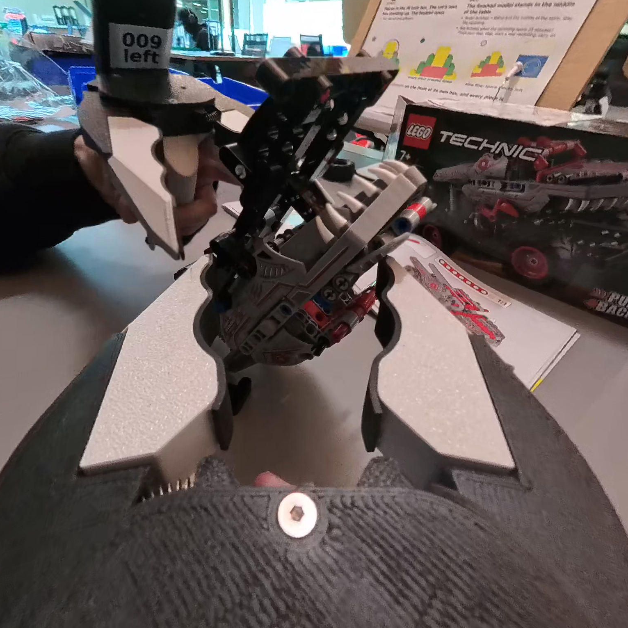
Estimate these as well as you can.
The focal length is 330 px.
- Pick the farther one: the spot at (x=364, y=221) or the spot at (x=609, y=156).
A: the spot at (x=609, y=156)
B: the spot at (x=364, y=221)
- A
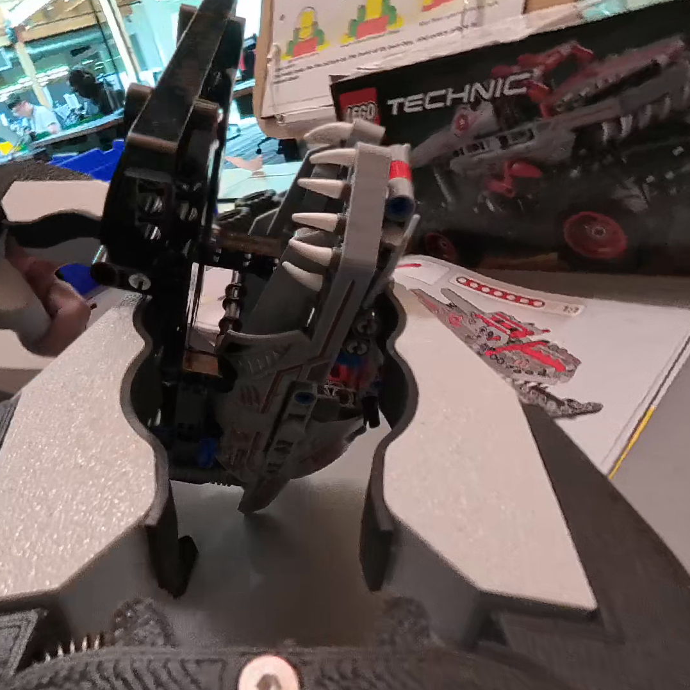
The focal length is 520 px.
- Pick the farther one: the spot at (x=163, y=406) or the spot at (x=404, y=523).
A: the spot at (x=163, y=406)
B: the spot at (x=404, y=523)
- A
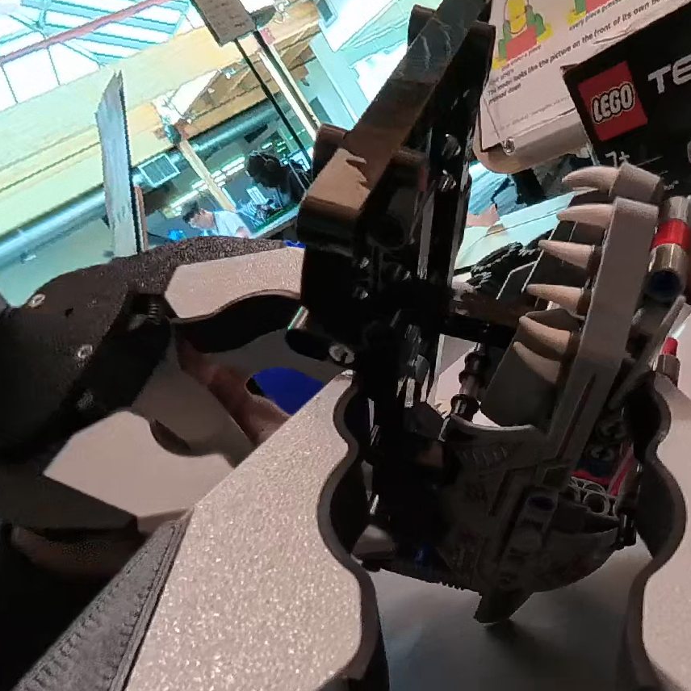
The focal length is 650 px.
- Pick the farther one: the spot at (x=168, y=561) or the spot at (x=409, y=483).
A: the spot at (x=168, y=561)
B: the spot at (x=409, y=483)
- B
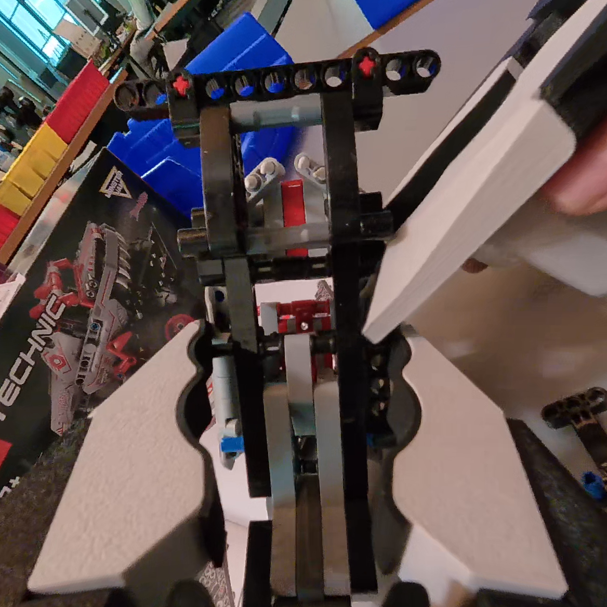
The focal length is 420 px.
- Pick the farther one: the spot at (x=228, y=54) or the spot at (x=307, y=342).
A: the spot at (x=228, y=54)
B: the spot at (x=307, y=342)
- A
